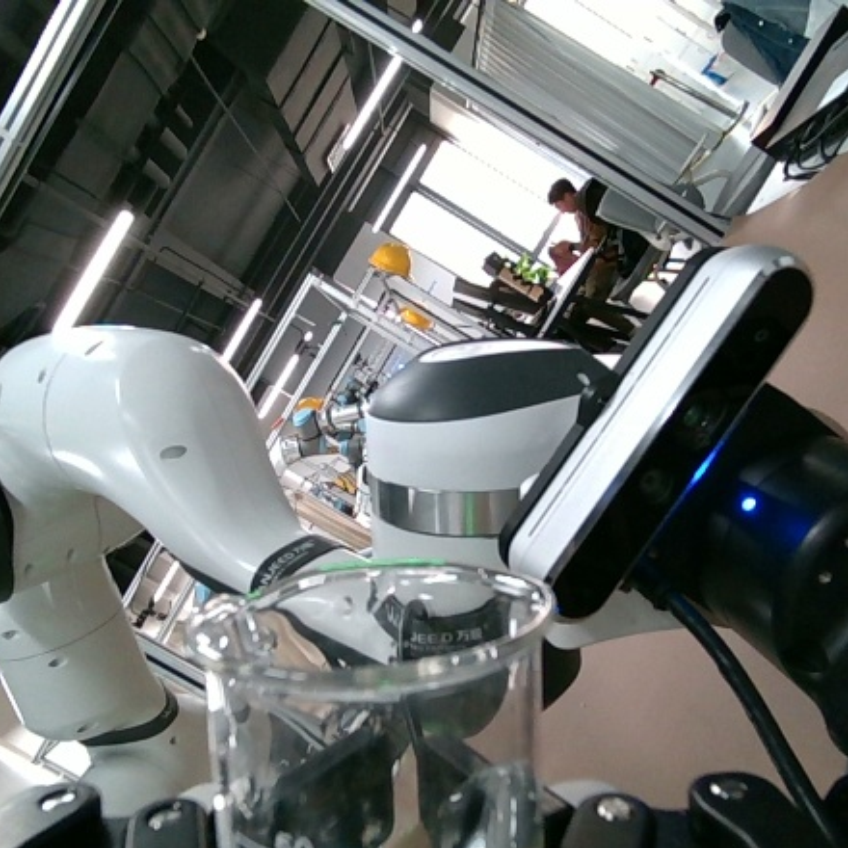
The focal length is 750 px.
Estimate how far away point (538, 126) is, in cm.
126.9
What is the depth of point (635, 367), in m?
0.184
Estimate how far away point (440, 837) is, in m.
0.095
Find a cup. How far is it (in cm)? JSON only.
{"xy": [374, 689], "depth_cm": 9.2}
